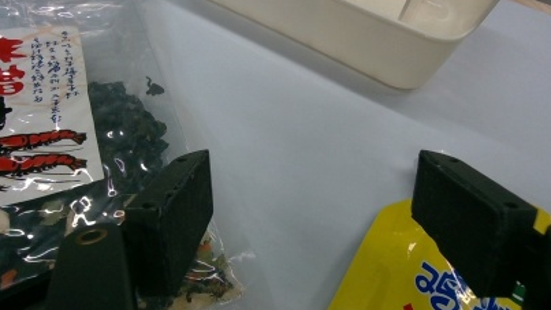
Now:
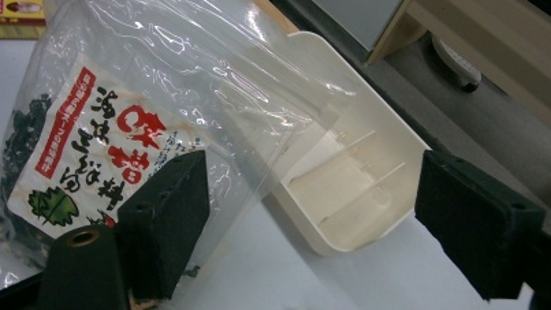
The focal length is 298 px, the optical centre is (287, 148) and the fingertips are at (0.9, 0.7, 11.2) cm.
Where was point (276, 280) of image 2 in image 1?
[365, 141]
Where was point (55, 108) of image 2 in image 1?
out of view
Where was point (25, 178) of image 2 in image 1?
out of view
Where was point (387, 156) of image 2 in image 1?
out of view
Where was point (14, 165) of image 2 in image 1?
out of view
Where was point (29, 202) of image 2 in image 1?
out of view
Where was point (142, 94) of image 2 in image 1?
out of view
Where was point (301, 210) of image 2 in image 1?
[364, 9]
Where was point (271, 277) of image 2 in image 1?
[355, 140]
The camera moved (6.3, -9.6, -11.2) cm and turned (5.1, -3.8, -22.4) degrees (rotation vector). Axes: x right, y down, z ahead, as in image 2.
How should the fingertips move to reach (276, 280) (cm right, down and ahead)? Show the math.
Same point in image 1: (365, 141)
Lens distortion: small
With the camera's turn undone = (365, 141) rotated by (-5.1, 3.8, 22.4) degrees = (378, 202)
Disparity in x = 378 − 276 = 102 px
Pixels from centre = 378 − 287 = 91 px
Depth = (focal length × move right − pixels from centre × move ahead) / disparity = (298 × 6.3 − 91 × (-11.2)) / 102 = (1877.4 − (-1019.2)) / 102 = 2896.6 / 102 = 28.4 cm
Right of the camera = (x − centre x) × depth / focal length = (276 − 287) × 28.4 / 298 = -1.0 cm
Down from the camera = (y − centre y) × depth / focal length = (280 − 148) × 28.4 / 298 = 12.6 cm
Offset = (right, down, depth) − fingertips = (-1.0, 12.6, 28.4) − (0.9, 0.7, 11.2) = (-1.9, 11.9, 17.2) cm
Between the fingers? no
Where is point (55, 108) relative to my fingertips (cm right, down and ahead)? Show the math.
Same point in image 1: out of view, so can't triangulate
Depth ≈ 19.1 cm
Right of the camera ≈ -15.1 cm
Down from the camera ≈ -2.6 cm
Offset = (right, down, depth) − fingertips = (-15.1, -2.6, 19.1) − (0.9, 0.7, 11.2) = (-16.0, -3.3, 7.9) cm
Between the fingers? no
